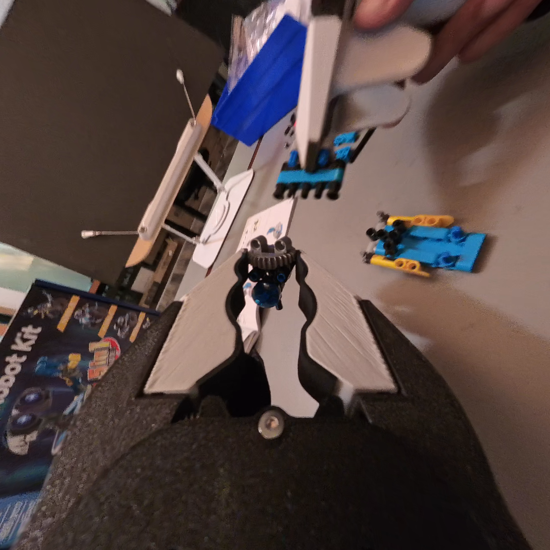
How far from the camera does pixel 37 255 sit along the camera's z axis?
0.357 metres

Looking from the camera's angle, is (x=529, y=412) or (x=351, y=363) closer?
(x=351, y=363)

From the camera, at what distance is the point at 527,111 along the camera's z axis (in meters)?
0.140

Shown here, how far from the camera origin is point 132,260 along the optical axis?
0.383 metres

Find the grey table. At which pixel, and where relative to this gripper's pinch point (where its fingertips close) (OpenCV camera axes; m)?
(446,342), offset (0.096, 0.052, -0.024)

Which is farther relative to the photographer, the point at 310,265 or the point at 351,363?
the point at 310,265

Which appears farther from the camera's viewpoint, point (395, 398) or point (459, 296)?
point (459, 296)

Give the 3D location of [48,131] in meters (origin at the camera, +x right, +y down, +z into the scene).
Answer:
(-0.344, -0.218, 0.350)

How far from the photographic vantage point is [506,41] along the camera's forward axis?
0.544ft

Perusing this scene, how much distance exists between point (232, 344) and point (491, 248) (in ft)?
0.492

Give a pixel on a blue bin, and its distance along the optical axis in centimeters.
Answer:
(261, 89), 41.5 centimeters

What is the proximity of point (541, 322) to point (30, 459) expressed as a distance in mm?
524

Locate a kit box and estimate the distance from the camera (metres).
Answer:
(53,366), 0.309 metres

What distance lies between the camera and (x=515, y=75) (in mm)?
153

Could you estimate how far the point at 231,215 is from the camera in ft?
1.552

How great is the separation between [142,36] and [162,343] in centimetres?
52.8

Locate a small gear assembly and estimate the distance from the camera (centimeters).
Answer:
(269, 261), 12.6 centimeters

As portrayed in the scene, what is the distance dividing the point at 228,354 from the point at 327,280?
0.183 ft

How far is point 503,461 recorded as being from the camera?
99 millimetres

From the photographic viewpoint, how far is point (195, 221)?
3607 mm

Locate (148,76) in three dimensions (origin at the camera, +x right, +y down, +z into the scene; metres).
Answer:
(-0.204, -0.320, 0.372)
